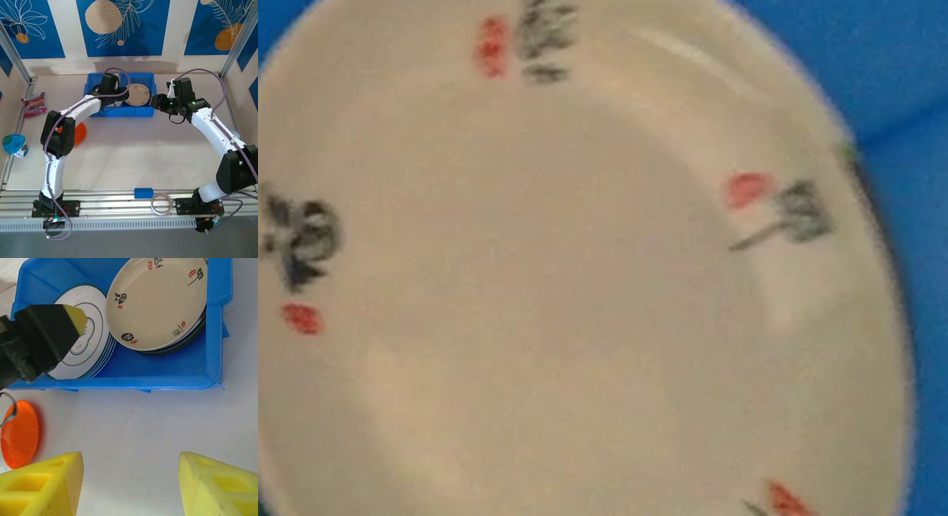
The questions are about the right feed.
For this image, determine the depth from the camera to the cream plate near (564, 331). Maybe 21.0 cm.
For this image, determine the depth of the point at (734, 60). Maybe 23.4 cm.
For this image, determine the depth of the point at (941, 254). Maybe 23.7 cm.
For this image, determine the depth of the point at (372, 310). Maybe 18.9 cm.
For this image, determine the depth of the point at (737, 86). Maybe 23.4 cm.
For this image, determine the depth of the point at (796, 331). Maybe 23.2 cm.
